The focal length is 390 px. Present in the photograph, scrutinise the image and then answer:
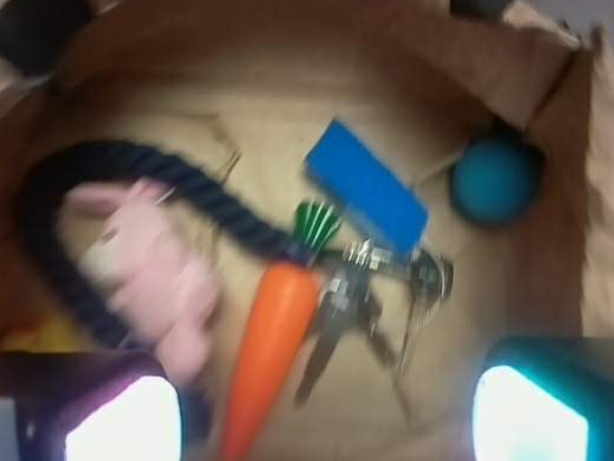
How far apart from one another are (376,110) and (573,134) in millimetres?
109

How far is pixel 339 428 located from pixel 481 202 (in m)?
0.13

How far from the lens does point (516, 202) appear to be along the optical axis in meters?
0.18

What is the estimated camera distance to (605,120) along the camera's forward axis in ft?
0.36

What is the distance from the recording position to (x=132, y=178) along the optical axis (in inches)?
7.46

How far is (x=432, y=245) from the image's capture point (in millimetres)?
206

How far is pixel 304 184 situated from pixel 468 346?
4.78 inches

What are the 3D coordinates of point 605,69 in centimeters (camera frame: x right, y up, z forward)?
(8.9, 4.8, 10.9)

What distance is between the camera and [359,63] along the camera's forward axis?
20.5 cm

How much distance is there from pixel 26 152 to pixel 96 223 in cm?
4.8

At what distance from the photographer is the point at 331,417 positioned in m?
0.19

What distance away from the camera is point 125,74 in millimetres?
203

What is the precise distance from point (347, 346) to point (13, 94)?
0.17 meters

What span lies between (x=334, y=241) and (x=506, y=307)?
100mm

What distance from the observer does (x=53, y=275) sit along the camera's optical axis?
171 millimetres

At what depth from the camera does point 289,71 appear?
208 mm

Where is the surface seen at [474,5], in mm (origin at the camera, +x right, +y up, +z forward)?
(60, 80, 135)

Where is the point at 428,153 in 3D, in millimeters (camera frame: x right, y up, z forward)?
(66, 42, 213)
